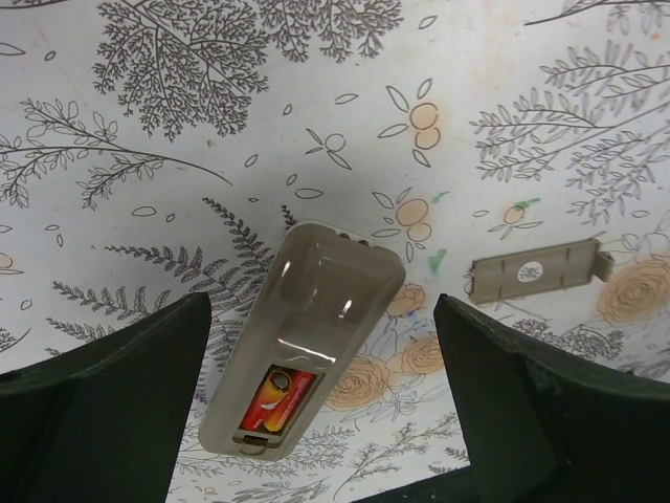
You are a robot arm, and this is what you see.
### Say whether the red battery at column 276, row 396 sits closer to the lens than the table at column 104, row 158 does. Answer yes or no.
No.

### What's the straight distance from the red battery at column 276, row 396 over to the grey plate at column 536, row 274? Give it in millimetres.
126 mm.

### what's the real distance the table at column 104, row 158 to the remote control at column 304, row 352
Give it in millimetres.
101 mm.

